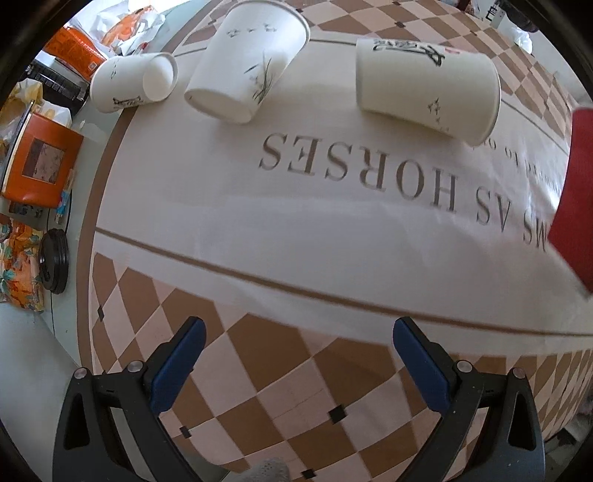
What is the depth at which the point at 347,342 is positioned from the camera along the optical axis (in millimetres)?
137

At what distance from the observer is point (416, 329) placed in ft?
0.310

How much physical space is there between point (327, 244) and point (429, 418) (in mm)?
166

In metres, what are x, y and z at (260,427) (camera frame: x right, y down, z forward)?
(-0.030, 0.141, 0.140)

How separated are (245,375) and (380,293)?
11.0 centimetres

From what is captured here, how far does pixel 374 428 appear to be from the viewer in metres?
0.129

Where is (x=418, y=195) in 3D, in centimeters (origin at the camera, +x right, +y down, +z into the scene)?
(8.1, -3.8, 13.6)

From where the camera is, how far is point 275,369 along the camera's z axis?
5.57 inches

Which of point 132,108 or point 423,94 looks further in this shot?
point 132,108

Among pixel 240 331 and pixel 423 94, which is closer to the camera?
pixel 423 94

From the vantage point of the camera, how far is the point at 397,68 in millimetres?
88

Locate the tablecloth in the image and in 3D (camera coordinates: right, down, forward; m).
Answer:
(334, 230), at (0.023, -0.013, 0.142)

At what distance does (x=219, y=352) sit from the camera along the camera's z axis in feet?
0.482

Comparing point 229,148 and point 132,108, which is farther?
point 132,108

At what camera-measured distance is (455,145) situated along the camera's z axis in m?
0.132

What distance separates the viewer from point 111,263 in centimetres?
16.5

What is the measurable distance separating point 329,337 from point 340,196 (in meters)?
0.091

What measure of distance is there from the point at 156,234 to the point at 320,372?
0.163m
